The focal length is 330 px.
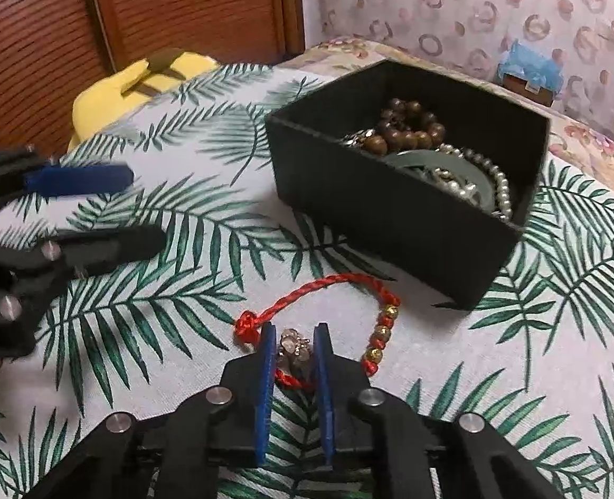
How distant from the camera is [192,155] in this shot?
23.7 centimetres

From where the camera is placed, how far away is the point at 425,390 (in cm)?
11.8

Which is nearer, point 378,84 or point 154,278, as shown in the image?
point 154,278

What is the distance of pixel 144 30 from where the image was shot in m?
0.654

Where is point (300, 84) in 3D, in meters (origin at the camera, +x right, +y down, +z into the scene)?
(-0.005, -0.173, 0.310)

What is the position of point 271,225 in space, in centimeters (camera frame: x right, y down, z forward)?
(-2.0, -1.3, 18.2)

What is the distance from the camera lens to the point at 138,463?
5.7 centimetres

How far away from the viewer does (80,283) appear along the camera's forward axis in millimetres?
163

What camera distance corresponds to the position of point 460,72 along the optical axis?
160.1cm

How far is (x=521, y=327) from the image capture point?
13.0 centimetres

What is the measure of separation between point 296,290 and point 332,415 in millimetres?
80

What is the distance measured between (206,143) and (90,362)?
187 mm

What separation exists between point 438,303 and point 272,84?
0.284 m

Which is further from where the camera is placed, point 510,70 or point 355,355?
point 510,70

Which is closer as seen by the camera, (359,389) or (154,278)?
(359,389)

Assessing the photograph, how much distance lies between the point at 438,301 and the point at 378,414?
86mm

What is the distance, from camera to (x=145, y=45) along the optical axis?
684 millimetres

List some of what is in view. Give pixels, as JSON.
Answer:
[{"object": "grey pearl strand", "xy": [499, 186]}]
